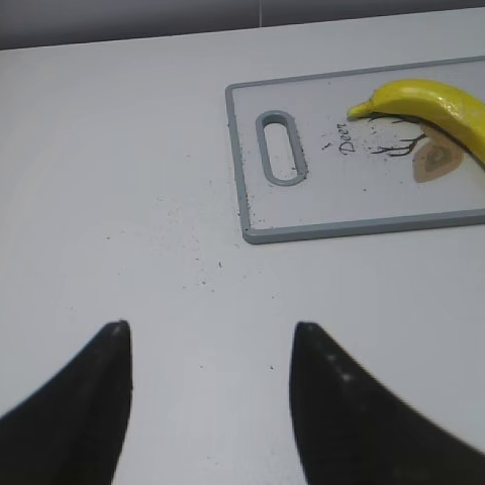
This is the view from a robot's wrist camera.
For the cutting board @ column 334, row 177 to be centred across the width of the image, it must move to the left.
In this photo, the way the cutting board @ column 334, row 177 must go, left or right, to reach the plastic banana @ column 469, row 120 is right.
